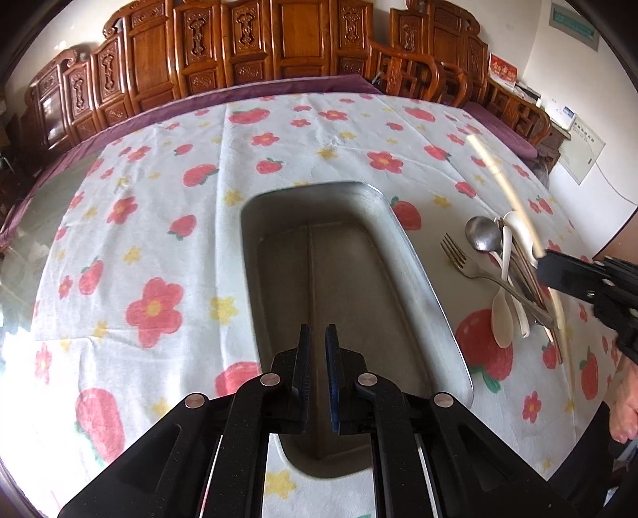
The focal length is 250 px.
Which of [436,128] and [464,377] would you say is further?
[436,128]

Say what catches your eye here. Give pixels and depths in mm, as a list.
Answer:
- strawberry-and-flower cloth (160, 239): 230 mm
- dark wooden chopstick (310, 279): 213 mm
- metal tray (419, 271): 165 mm

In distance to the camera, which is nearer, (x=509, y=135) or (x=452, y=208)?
(x=452, y=208)

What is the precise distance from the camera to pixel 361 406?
0.232 feet

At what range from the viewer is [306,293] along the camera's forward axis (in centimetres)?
20.7

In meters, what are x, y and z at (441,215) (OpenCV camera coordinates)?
(0.150, -0.068, 0.269)

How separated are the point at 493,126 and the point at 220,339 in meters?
1.24

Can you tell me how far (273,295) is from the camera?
0.668 ft

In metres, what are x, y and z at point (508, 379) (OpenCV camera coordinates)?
(0.185, 0.106, 0.168)

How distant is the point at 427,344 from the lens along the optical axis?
0.17 meters

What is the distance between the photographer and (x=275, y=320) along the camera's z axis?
0.19 meters

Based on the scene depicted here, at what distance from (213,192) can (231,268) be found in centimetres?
11.7

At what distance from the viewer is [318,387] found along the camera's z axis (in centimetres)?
16.7

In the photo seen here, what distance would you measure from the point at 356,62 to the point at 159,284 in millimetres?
1241

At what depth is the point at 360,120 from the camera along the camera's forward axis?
389 mm

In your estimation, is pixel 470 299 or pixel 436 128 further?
pixel 436 128

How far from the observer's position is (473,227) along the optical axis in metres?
0.25

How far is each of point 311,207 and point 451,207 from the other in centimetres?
19.0
